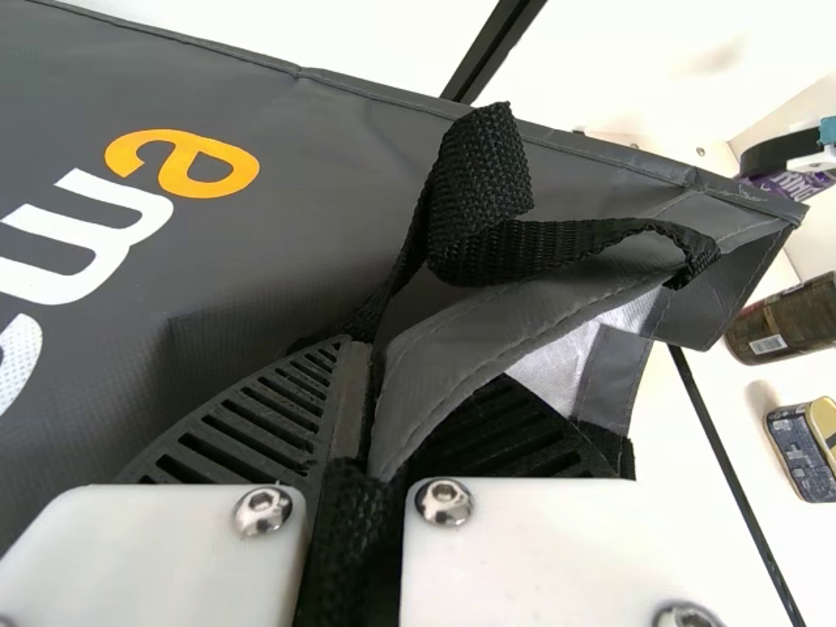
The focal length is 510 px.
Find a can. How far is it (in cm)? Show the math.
Location: (800, 430)
Endpoints: (800, 404), (800, 497)
Size in the image = 497 - 404 = 93 px
Physical size ≈ 9.3 cm
Distance = focal length * physical size / size in the image = 510 * 9.3 / 93 = 51.0 cm
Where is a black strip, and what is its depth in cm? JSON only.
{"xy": [498, 38], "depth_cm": 39.7}
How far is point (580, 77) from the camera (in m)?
0.476
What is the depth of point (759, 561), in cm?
42.9
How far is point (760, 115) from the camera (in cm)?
66.8
